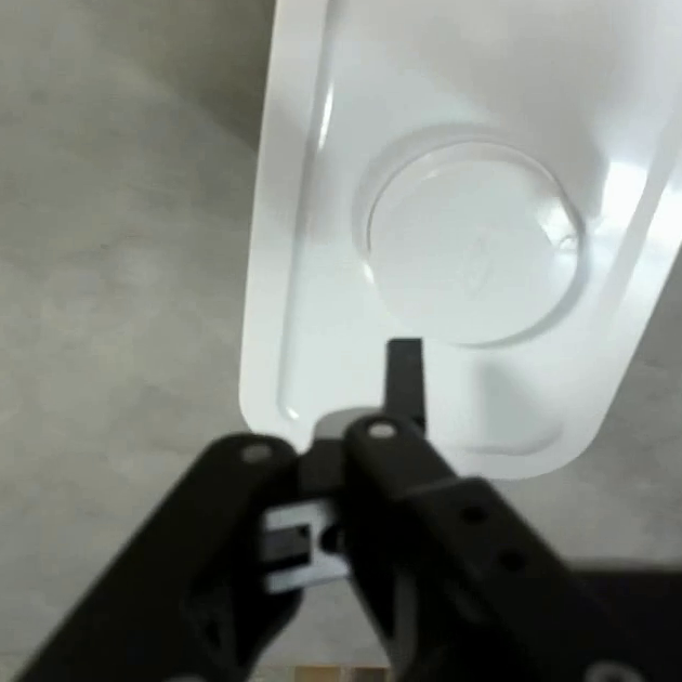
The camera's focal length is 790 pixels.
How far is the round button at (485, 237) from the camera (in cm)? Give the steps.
Physical size ≈ 5.0 cm
Endpoints: (377, 289), (564, 200)
Size in the image = √((564 - 377)² + (289 - 200)²) = 207 px
Distance from the camera = focal length · physical size / size in the image = 790 · 5.0 / 207 = 19.1 cm
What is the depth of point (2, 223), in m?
0.365
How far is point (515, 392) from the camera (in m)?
0.223
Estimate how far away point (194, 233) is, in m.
0.374
